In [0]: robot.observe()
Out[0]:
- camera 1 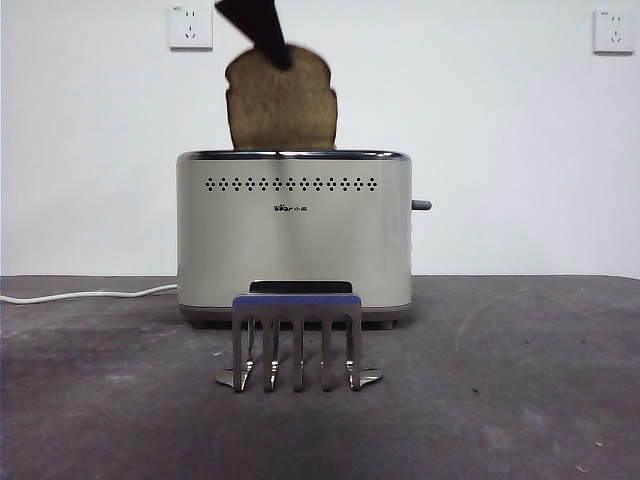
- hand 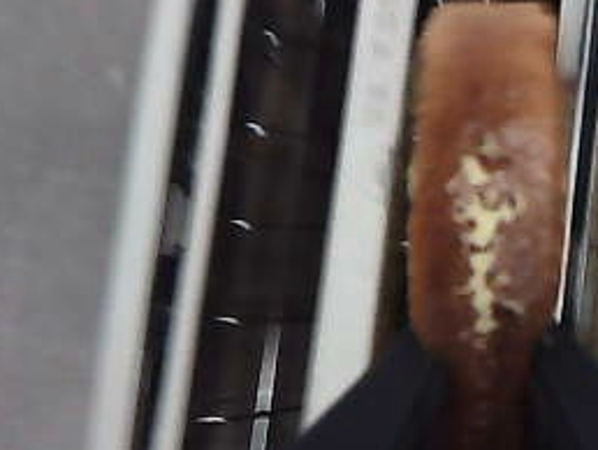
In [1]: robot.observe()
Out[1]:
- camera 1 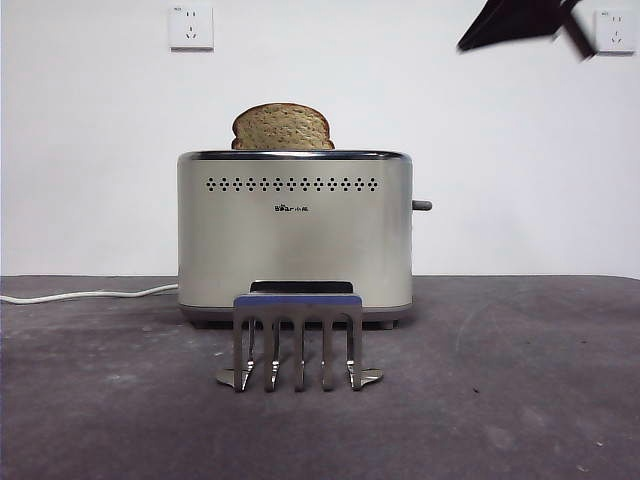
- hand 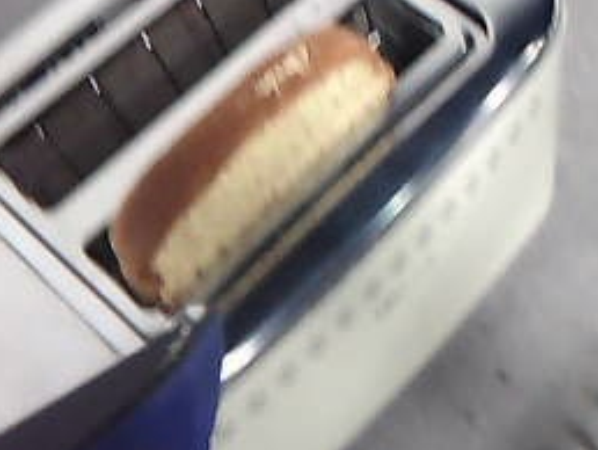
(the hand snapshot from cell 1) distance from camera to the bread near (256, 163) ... 33.6 cm
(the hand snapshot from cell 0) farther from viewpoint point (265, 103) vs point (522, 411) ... Point (265, 103)
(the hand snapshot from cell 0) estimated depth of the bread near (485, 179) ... 11.0 cm
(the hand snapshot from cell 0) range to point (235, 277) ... 28.7 cm
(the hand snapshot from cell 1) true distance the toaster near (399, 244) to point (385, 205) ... 2.0 cm
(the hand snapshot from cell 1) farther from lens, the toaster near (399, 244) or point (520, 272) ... Point (520, 272)
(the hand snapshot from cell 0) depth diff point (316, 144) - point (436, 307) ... 18.1 cm
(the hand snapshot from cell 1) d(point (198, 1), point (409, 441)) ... 22.4 cm
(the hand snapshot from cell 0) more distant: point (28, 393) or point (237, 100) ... Point (28, 393)
